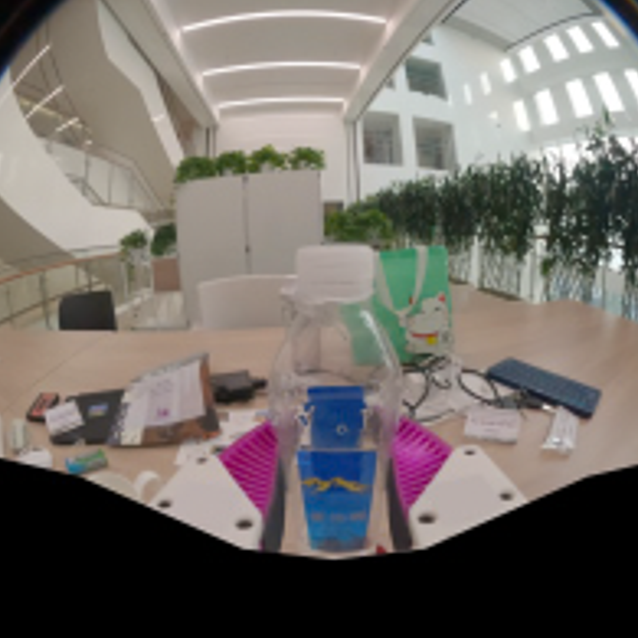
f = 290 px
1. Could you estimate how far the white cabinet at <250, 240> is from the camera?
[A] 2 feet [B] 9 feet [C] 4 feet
B
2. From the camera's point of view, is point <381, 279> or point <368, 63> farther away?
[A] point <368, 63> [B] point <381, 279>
A
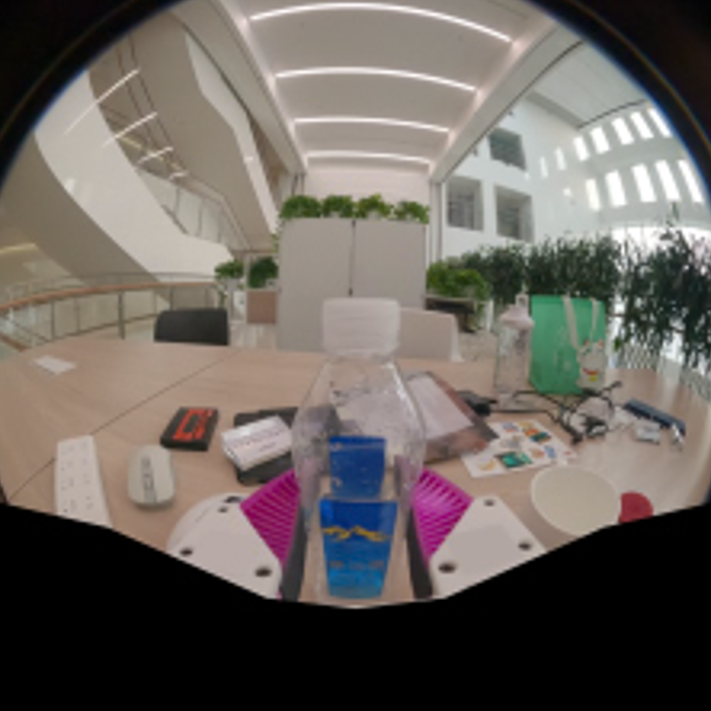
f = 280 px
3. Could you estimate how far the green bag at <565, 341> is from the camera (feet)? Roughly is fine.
2 feet
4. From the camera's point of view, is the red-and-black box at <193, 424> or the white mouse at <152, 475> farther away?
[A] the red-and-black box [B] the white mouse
A
